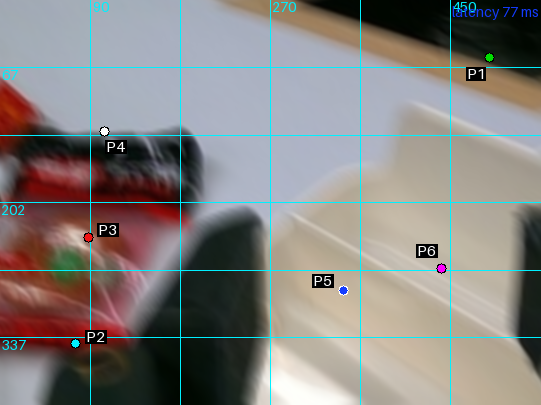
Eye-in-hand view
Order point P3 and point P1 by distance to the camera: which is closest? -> point P3
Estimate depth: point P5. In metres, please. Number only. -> 0.258
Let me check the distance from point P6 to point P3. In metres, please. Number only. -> 0.185
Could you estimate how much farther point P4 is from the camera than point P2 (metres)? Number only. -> 0.144
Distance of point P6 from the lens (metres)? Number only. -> 0.285
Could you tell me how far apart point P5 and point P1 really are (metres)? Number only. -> 1.719
